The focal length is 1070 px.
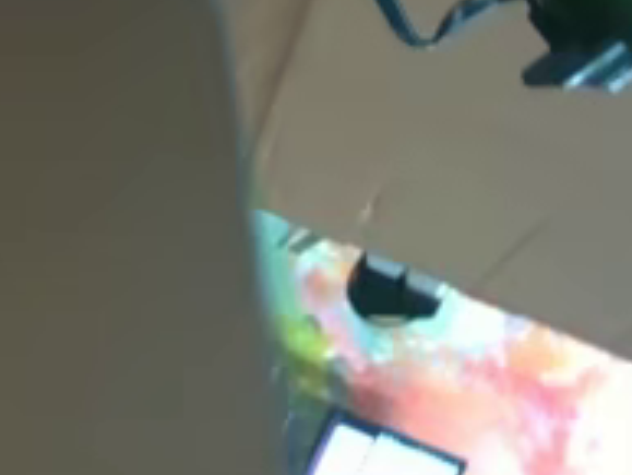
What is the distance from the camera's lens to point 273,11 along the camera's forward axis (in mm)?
761

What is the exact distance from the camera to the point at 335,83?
0.915 metres

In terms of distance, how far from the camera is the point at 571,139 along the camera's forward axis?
2.877 ft

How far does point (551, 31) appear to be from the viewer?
0.971ft

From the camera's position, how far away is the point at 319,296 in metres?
2.620

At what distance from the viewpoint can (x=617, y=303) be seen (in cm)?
91.5

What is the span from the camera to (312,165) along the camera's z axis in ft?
3.109

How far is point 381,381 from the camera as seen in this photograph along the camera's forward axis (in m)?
2.619

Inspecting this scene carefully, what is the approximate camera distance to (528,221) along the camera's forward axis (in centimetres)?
90.9
